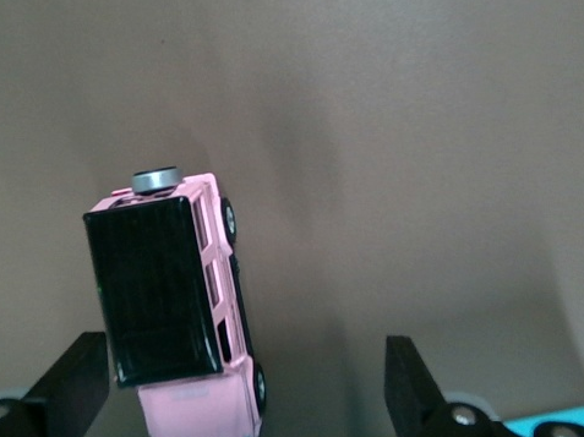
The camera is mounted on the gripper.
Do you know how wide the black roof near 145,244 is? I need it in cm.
3.5 centimetres
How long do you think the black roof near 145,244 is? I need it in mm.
60 millimetres
